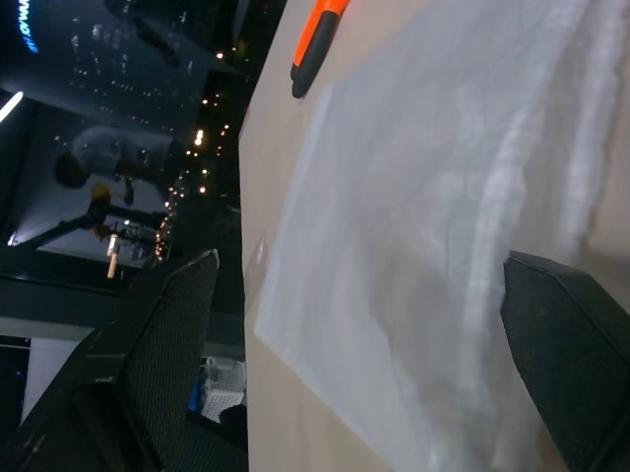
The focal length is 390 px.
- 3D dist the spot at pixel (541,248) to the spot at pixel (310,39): 313 millimetres
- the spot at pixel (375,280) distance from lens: 170 millimetres
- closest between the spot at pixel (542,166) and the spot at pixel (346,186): the spot at pixel (542,166)
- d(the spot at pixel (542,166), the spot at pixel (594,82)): 25 millimetres
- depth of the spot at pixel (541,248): 101 millimetres
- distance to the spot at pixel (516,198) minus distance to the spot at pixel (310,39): -242 millimetres
